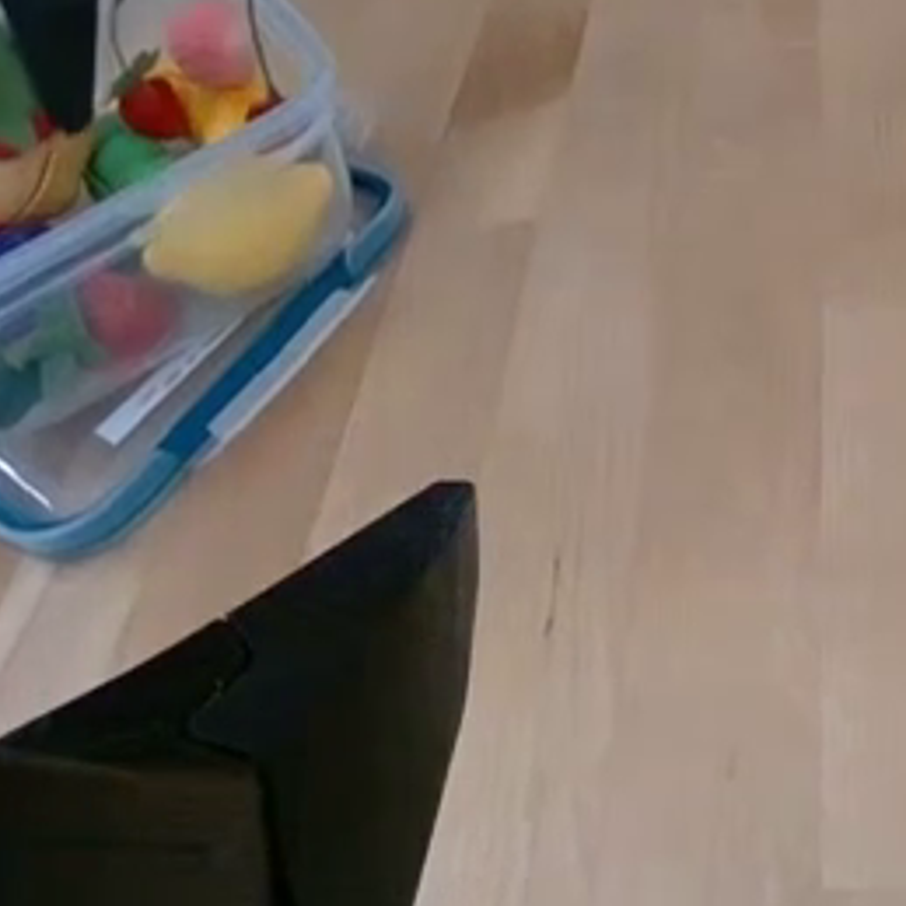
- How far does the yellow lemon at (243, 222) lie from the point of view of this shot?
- 33.7 centimetres
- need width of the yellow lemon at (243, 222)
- 5.4 centimetres
